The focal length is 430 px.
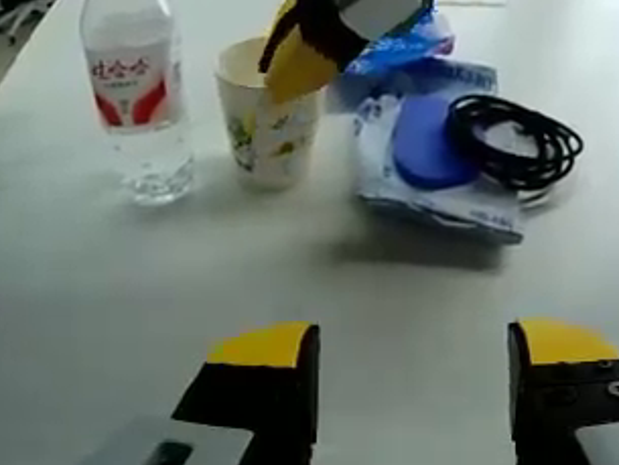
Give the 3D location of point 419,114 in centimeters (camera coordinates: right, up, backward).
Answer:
(8.8, 9.4, -32.8)

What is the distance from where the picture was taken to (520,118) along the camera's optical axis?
32.2cm

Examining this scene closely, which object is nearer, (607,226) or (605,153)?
(607,226)

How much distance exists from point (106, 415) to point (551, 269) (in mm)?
267

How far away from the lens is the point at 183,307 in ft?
0.740

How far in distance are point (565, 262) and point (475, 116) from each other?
0.145 meters

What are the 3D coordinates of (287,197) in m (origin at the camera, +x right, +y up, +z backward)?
(-0.015, 0.022, -0.281)

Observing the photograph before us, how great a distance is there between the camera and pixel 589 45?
0.505 metres

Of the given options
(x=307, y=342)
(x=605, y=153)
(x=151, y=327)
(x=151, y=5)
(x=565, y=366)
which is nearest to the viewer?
(x=565, y=366)

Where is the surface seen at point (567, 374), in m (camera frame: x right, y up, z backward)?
(0.051, -0.033, -0.076)

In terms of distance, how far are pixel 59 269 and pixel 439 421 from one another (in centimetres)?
22.5

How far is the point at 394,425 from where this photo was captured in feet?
0.608

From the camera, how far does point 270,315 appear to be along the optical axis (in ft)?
0.737

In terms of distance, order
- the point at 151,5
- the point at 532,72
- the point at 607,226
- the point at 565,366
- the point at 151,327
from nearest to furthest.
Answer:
the point at 565,366
the point at 151,5
the point at 151,327
the point at 607,226
the point at 532,72

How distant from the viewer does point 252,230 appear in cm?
26.2

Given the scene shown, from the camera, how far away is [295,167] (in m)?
0.274

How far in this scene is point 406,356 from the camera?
0.209 meters

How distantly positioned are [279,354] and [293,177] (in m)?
0.191

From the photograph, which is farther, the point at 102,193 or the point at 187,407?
the point at 102,193

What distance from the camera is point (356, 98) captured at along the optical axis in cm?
35.9

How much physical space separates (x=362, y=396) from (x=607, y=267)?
184mm

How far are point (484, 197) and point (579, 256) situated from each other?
0.259ft

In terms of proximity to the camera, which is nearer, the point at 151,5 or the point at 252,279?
the point at 151,5
